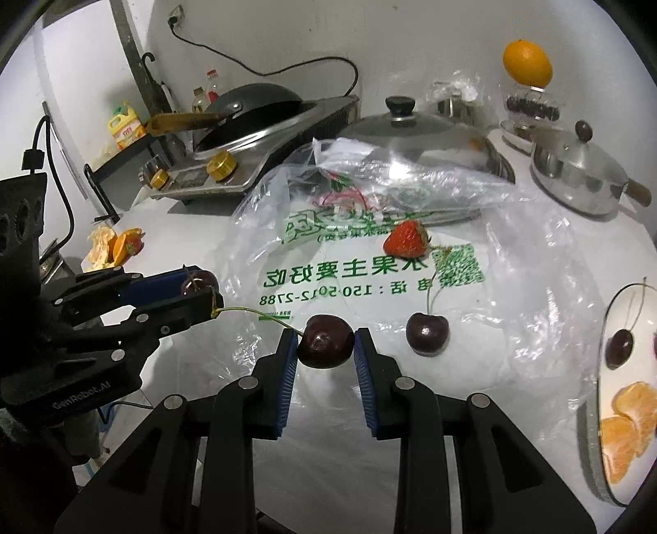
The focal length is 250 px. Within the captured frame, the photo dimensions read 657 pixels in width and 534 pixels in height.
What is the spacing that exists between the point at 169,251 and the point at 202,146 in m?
0.25

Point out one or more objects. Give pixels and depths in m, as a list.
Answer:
- strawberry (406, 238): 0.201 m
- loose cherry (427, 333): 0.143 m
- bag (369, 267): 0.223 m

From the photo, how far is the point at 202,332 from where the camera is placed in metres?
0.22

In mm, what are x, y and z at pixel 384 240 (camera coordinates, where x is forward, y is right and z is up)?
(243, 58, 27)

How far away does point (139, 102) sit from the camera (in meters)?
0.69

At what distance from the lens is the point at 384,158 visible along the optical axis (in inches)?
8.77

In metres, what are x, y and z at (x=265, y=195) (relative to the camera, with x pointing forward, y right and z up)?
(0.212, -0.052, 0.064)

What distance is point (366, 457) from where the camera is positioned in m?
0.12

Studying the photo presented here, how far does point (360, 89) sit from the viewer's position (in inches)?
20.31

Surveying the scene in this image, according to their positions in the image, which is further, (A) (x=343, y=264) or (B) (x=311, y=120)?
(B) (x=311, y=120)

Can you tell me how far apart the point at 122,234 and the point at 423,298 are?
0.53 m

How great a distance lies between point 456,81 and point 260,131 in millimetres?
363

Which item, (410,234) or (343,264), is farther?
(343,264)

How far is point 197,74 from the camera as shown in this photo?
2.102ft

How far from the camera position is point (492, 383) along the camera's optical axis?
4.86 inches

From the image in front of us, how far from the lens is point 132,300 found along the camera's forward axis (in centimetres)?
12.6

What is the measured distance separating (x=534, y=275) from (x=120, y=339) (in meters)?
0.25

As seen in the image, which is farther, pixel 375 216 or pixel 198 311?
pixel 375 216
